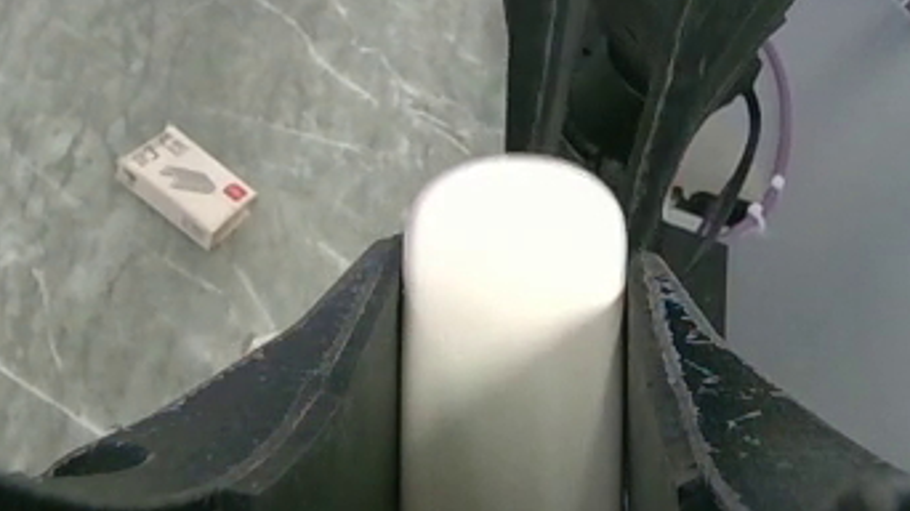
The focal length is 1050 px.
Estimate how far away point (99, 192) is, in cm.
45.5
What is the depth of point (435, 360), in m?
0.124
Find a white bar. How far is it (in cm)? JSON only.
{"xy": [514, 238], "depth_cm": 12.6}
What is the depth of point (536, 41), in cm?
16.3
